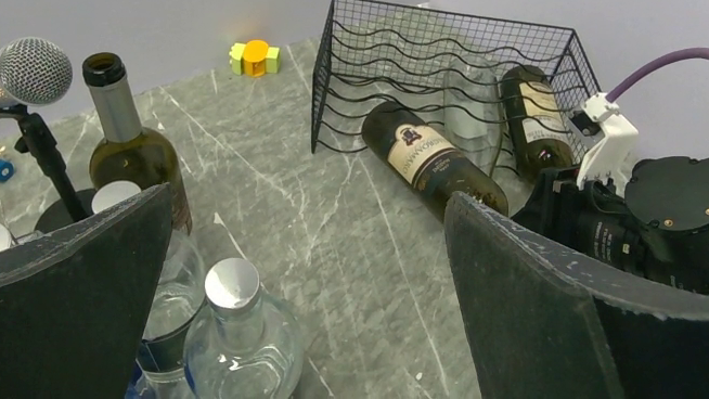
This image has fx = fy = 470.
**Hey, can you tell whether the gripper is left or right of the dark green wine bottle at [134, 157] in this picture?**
right

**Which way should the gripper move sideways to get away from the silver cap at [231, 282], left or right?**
right

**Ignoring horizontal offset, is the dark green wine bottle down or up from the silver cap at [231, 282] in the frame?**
up

